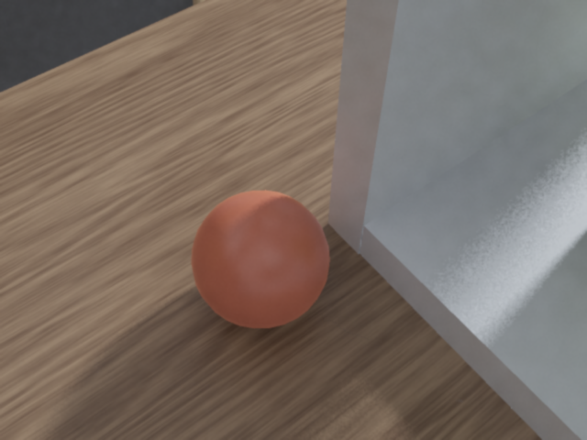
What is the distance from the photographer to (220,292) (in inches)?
7.05

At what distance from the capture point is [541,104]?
0.233 meters

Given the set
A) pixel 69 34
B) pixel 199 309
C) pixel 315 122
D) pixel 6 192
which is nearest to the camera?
pixel 199 309

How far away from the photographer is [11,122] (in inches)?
9.94

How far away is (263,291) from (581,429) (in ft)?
0.290

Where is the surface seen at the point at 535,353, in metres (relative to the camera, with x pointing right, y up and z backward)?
(0.066, -0.036, -0.182)

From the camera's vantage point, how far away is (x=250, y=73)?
269 millimetres

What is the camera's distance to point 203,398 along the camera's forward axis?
0.190 metres

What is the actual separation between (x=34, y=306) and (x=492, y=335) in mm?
137

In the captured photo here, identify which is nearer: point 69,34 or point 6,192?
point 6,192

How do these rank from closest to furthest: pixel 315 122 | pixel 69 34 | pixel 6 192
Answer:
1. pixel 6 192
2. pixel 315 122
3. pixel 69 34

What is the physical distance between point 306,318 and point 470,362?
0.050 meters

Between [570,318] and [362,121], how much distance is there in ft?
0.267

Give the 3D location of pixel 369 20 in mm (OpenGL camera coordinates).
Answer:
(17, 45, -152)

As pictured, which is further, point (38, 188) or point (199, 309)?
point (38, 188)

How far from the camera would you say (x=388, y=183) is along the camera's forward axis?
0.648 feet

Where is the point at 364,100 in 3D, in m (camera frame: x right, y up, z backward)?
(0.018, 0.030, -0.170)

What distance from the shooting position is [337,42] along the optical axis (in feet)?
0.921

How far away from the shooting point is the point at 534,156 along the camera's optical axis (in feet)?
0.734

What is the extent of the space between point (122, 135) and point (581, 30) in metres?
0.161

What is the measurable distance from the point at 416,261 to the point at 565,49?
85 millimetres

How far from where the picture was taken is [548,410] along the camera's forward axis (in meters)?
0.174
